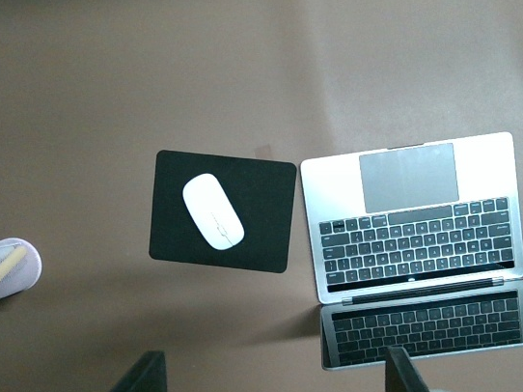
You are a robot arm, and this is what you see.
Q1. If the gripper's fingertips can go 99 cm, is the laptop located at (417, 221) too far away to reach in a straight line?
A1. nope

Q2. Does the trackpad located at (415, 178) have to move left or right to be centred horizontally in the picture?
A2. left

